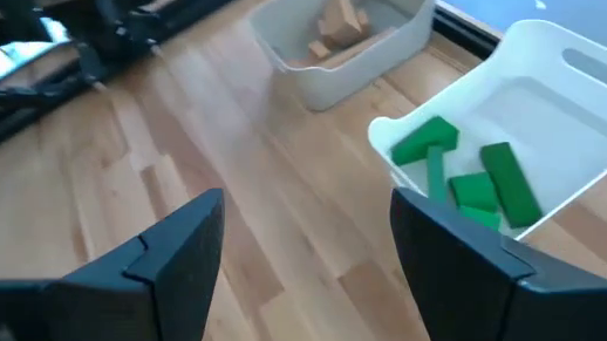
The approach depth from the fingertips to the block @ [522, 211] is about 0.175 m.
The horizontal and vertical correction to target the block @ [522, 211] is 0.192 m right and 0.110 m down.
